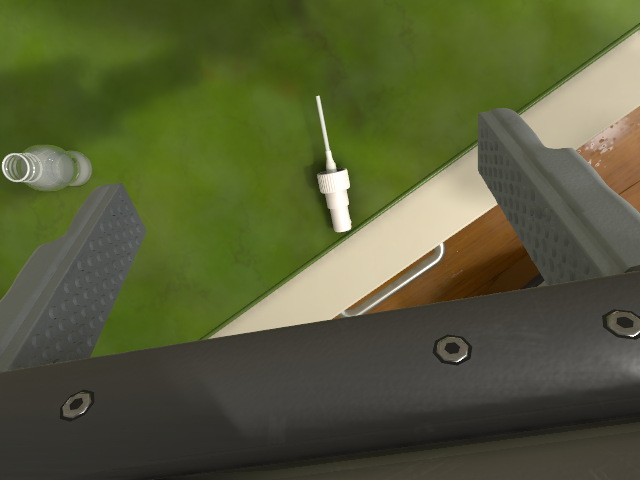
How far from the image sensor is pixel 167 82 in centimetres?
34.7

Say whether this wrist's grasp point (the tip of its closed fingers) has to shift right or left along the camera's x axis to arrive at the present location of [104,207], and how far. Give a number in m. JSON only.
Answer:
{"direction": "left", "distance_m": 0.057}

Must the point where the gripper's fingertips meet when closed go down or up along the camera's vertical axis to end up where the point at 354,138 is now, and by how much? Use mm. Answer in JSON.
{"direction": "up", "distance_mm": 53}

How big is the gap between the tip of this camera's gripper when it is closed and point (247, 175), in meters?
0.209

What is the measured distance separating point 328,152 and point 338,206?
0.038 m

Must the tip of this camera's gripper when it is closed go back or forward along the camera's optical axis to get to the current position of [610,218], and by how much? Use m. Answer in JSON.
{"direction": "back", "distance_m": 0.060}

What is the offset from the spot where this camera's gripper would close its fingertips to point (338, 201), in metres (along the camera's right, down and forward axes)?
(0.019, -0.007, 0.182)

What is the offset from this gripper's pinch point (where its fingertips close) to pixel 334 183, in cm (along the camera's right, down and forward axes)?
(1.6, -1.9, 17.6)

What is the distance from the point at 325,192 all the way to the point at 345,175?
1.8 centimetres

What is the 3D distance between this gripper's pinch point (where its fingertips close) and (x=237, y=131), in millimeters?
213

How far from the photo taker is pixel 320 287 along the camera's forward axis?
363 millimetres

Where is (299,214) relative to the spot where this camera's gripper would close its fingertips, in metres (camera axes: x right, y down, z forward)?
(-0.009, 0.001, 0.203)

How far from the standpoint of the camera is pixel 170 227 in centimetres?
36.2

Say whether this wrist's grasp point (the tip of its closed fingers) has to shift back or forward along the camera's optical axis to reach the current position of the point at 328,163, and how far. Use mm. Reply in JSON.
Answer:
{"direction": "forward", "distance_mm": 181}

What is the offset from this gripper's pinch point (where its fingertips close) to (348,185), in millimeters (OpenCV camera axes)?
(26, -18, 182)

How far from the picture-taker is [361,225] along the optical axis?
0.350 metres

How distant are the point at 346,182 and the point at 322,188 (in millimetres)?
17

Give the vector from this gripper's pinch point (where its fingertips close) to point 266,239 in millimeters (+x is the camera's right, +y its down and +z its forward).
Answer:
(-34, 20, 207)

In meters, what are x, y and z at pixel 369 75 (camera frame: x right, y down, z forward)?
(0.035, -0.117, 0.337)

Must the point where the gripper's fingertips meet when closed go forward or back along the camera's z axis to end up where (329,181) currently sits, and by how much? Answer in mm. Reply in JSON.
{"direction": "forward", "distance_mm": 176}
